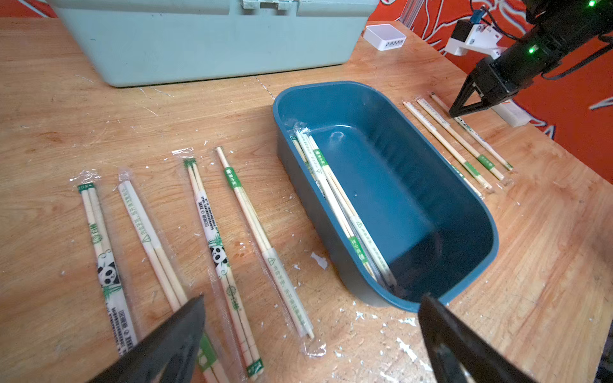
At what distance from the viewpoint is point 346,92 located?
29.1 cm

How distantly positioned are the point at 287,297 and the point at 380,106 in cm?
24.4

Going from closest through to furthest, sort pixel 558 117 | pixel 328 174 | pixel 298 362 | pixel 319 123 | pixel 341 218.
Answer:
pixel 298 362, pixel 341 218, pixel 328 174, pixel 319 123, pixel 558 117

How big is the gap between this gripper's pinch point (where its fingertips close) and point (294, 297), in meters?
0.101

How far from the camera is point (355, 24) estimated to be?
36.3 centimetres

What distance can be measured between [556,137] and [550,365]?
1.761 feet

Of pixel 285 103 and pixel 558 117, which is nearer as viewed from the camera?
pixel 285 103

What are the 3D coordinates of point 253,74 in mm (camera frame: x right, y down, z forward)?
(-90, -169, 348)

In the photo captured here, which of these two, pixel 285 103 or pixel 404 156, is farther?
pixel 404 156

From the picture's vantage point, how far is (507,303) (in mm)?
238

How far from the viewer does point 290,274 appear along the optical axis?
202 mm

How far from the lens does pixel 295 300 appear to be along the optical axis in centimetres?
18.5

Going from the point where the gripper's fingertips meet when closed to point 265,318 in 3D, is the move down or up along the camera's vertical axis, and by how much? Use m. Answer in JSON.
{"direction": "down", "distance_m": 0.053}

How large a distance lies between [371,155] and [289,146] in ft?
0.501

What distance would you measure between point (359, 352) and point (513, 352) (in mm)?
164

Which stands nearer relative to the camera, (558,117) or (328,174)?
(328,174)

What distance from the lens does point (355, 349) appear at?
18.2cm

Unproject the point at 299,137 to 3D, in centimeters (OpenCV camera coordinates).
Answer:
(-1.3, -6.0, 28.5)

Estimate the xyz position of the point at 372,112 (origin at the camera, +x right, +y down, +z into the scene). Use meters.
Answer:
(0.087, -0.096, 0.299)

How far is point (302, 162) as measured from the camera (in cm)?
19.4

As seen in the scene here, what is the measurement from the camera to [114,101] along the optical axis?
26.0cm

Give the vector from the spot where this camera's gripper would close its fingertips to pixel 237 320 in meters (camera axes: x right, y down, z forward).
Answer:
(-0.057, 0.050, 0.075)

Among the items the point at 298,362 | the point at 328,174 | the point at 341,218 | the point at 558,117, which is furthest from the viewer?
the point at 558,117

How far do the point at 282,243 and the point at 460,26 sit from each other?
461 millimetres

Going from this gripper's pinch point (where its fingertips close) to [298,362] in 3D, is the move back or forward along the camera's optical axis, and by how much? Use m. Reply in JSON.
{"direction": "forward", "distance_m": 0.073}

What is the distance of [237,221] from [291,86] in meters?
0.242

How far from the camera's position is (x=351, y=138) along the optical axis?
1.044ft
